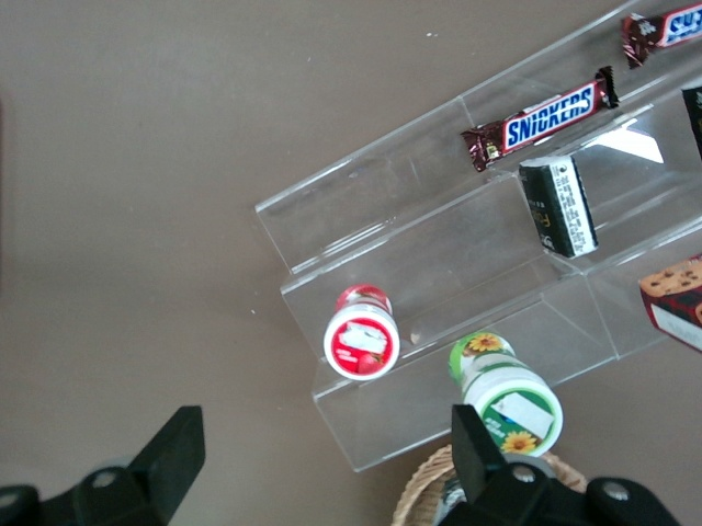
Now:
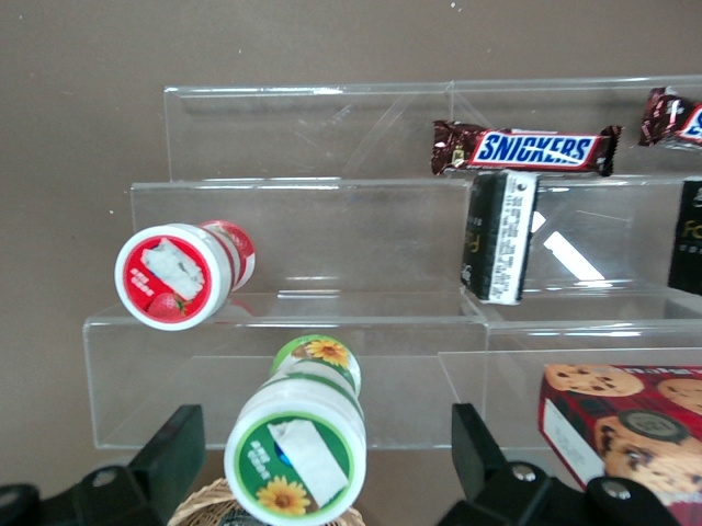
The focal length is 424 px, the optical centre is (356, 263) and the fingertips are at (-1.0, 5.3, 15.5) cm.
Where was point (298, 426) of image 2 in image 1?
[509, 398]
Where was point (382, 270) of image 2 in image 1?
[481, 265]
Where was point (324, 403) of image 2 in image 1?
[515, 378]
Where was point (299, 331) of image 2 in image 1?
[454, 337]
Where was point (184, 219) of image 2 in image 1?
[326, 297]
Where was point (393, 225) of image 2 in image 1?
[473, 229]
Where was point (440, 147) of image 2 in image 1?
[475, 150]
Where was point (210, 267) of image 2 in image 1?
[385, 326]
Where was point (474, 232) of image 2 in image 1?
[541, 212]
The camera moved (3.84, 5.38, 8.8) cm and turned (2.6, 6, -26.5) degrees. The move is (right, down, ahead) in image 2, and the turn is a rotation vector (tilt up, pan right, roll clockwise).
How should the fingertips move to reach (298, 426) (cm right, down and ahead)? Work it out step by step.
Match in image 1: (509, 398)
Lens distortion: small
With the camera's turn undone = (509, 398) rotated by (-2.6, -6, 26.5) degrees = (385, 460)
Parallax in x = 385 - 298 = 87 px
Pixels from centre = 385 - 356 = 29 px
Depth = (focal length × move right - pixels from centre × move ahead) / parallax = (424 × 3.84 - 29 × 8.8) / 87 = (1628.16 - 255.2) / 87 = 1372.96 / 87 = 15.8 cm
Right of the camera = (x - centre x) × depth / focal length = (298 - 356) × 15.8 / 424 = -2.2 cm
Down from the camera = (y - centre y) × depth / focal length = (426 - 263) × 15.8 / 424 = 6.1 cm
From the fingertips = (right, down, depth) - fingertips = (-2.2, 6.1, 15.8) - (-1.0, 5.3, 15.5) = (-1.2, 0.8, 0.3) cm
Between the fingers? yes
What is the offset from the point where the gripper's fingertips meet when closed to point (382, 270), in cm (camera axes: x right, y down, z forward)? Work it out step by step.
Match in image 1: (481, 265)
Lens distortion: small
With the camera's turn undone = (481, 265) rotated by (-2.6, -6, 26.5) degrees = (418, 328)
Parallax in y = 328 - 270 = 58 px
Pixels from centre = 328 - 263 = 65 px
Depth = (focal length × move down - pixels from centre × move ahead) / parallax = (424 × 5.38 - 65 × 8.8) / 58 = (2281.12 - 572) / 58 = 1709.12 / 58 = 29.5 cm
Right of the camera = (x - centre x) × depth / focal length = (382 - 356) × 29.5 / 424 = 1.8 cm
Down from the camera = (y - centre y) × depth / focal length = (270 - 263) × 29.5 / 424 = 0.5 cm
From the fingertips = (right, down, depth) - fingertips = (1.8, 0.5, 29.5) - (-1.0, 5.3, 15.5) = (2.8, -4.8, 14.0) cm
Between the fingers? no
